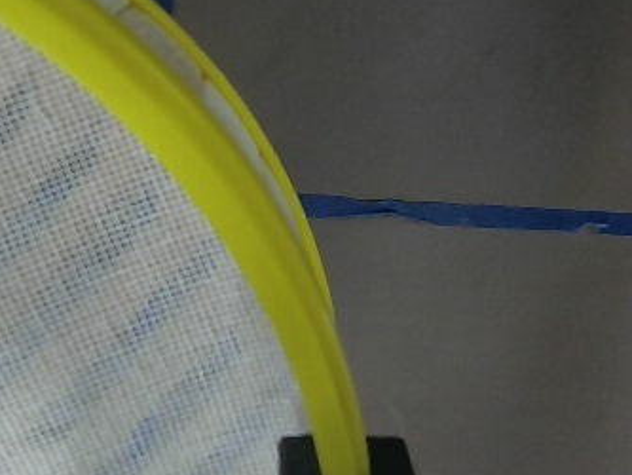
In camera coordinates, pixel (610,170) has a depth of 357 mm.
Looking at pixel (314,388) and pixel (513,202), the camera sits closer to pixel (314,388).
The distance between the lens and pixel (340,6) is 317 mm.
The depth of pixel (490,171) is 350 mm.
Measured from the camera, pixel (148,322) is 157 mm away.
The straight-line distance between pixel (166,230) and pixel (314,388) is 39 mm.
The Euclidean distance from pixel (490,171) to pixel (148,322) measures 220 mm.
